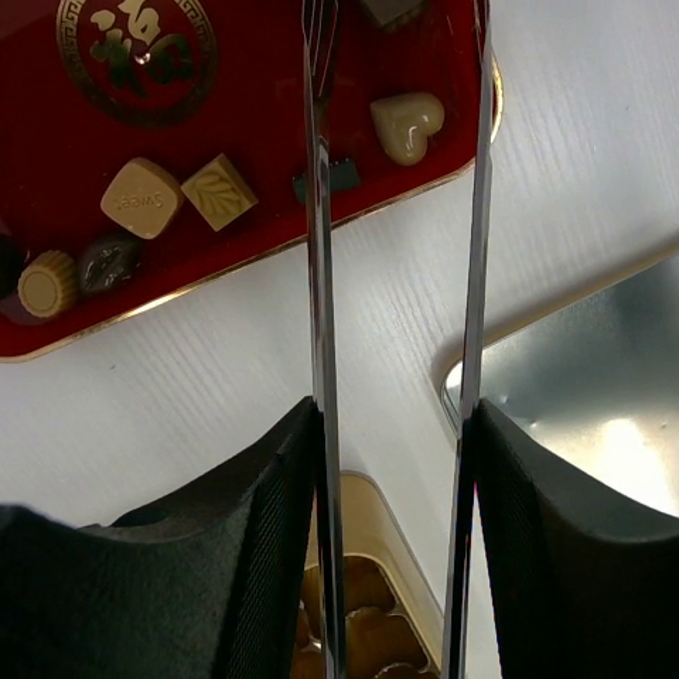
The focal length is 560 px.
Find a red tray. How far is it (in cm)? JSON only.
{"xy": [23, 142], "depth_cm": 20.9}
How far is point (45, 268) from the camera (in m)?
0.211
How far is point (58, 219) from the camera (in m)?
0.221
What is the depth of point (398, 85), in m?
0.218
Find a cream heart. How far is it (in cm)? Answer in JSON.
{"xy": [406, 125], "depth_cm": 21.5}
